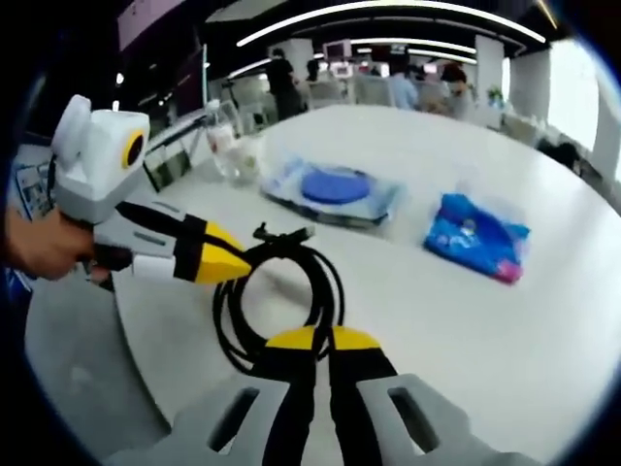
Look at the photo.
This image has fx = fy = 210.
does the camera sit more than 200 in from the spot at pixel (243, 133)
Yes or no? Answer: No
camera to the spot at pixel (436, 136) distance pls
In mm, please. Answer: About 477 mm
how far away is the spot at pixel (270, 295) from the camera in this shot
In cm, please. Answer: About 19.3 cm
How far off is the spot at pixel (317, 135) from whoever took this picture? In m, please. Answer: About 0.539 m
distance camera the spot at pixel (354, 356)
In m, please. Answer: About 0.073 m
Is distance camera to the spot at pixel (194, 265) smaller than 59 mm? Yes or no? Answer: No
